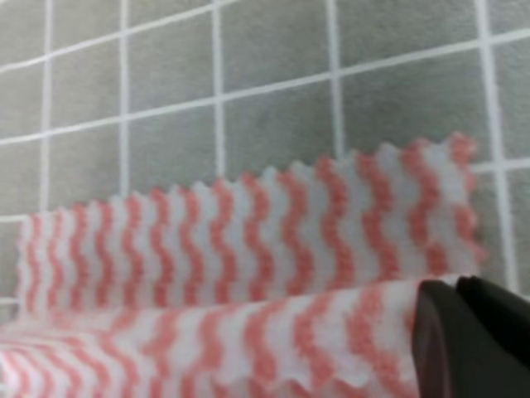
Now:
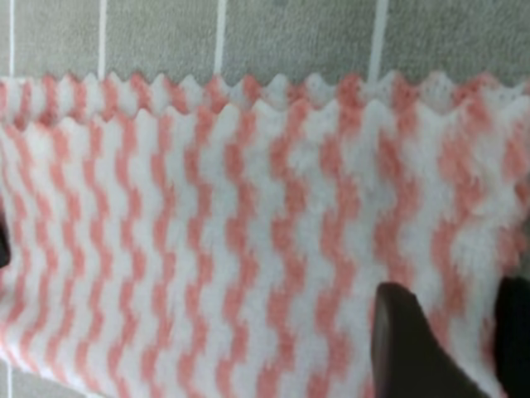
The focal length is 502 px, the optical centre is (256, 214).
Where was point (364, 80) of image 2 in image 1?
[334, 159]
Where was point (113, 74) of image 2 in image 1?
[134, 192]
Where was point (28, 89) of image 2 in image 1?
[60, 217]
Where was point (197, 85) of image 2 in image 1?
[206, 187]
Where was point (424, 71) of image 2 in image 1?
[375, 146]
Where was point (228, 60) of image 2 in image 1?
[228, 165]
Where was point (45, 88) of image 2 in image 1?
[76, 213]
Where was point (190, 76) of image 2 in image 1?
[199, 182]
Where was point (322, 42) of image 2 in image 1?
[298, 140]
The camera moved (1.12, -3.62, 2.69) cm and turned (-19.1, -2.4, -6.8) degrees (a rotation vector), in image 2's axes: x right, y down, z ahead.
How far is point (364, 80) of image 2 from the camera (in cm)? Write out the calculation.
In image 1: (334, 159)
Lens distortion: small
Corrected for the turn = (334, 159) rotated by (19.1, 2.4, 6.8) degrees = (382, -12)
Parallax in y = -12 - 80 = -92 px
Pixels from centre = -12 - 214 = -226 px
Depth = (focal length * move down - pixels from centre * move ahead) / parallax = (502 * (-3.62) - (-226) * 2.69) / (-92) = (-1817.24 - (-607.94)) / (-92) = -1209.3 / (-92) = 13.1 cm
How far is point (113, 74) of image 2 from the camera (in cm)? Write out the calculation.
In image 1: (134, 192)
Lens distortion: small
Corrected for the turn = (134, 192) rotated by (19.1, 2.4, 6.8) degrees = (162, 2)
Parallax in y = 2 - 74 = -72 px
Pixels from centre = 2 - 214 = -212 px
Depth = (focal length * move down - pixels from centre * move ahead) / parallax = (502 * (-3.62) - (-212) * 2.69) / (-72) = (-1817.24 - (-570.28)) / (-72) = -1246.96 / (-72) = 17.3 cm
